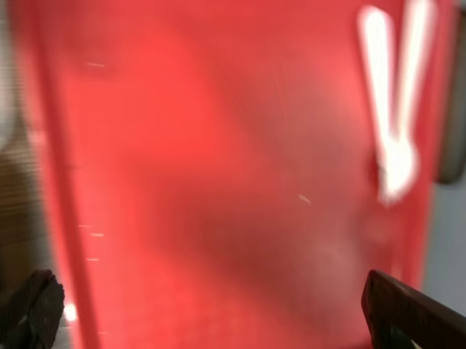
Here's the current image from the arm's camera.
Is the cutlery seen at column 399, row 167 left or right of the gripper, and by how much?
That's 15 cm right.

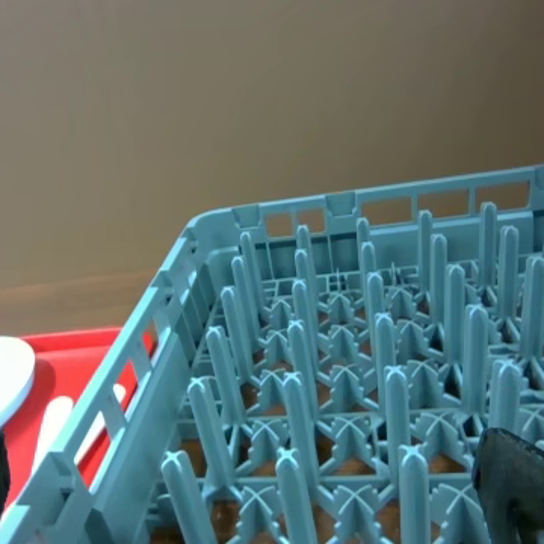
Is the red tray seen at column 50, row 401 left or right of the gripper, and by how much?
That's 17 cm left.

